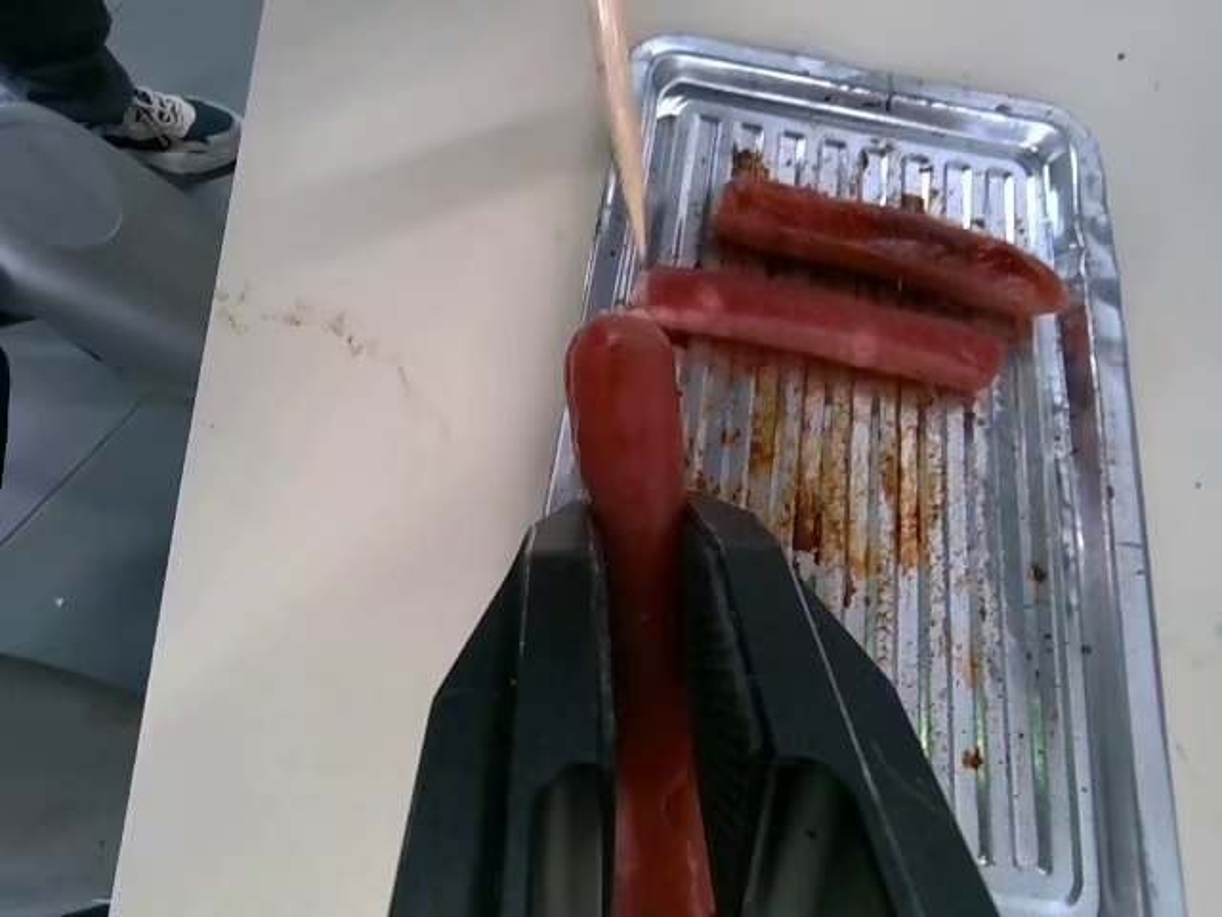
**Pick the sausage as your reference: is the tray located at (969, 535) to the left or to the right in the frame?**
Right.

**At a 4 cm opening, is the sausage too wide for the gripper fingers?**
No.

**Which way does the tray located at (969, 535) have to go in the picture to reach the sausage? Up or down?**
Up.

